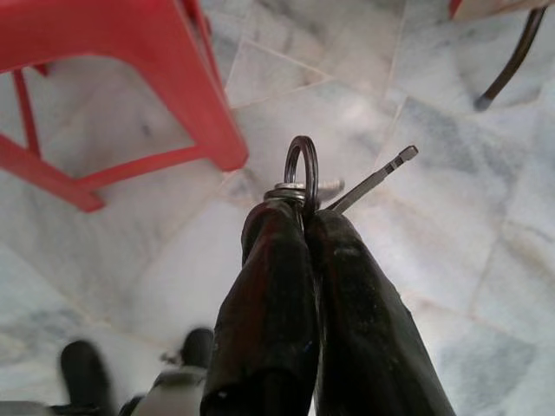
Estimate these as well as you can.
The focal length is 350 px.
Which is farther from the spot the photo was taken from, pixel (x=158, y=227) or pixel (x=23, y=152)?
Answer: pixel (x=158, y=227)
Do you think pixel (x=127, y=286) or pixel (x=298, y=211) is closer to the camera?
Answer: pixel (x=298, y=211)
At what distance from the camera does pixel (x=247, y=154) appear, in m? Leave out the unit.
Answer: 0.678
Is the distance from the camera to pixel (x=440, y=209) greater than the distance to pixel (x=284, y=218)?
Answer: yes
